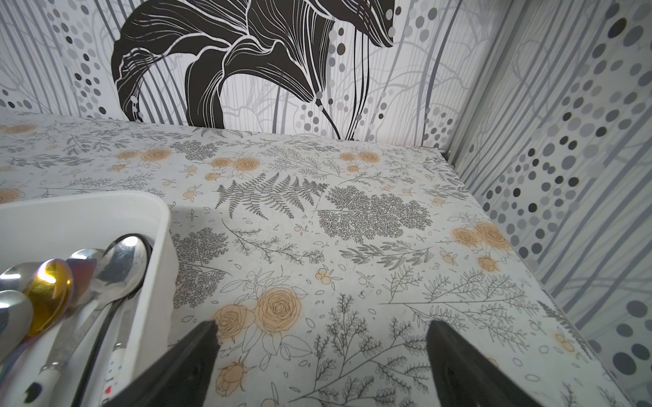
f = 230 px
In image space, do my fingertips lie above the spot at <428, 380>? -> Yes.
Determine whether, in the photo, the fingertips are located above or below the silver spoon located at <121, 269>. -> In the photo, the fingertips are below the silver spoon located at <121, 269>.
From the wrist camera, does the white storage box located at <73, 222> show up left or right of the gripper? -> Going by the photo, left.
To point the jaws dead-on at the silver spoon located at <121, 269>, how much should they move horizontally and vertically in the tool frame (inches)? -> The alignment correction needed for the silver spoon located at <121, 269> in gripper coordinates is 6.9 in to the left and 1.8 in down.
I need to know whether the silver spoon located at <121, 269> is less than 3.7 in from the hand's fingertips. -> No
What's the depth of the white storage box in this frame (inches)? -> The camera is 7.6 in from the white storage box.
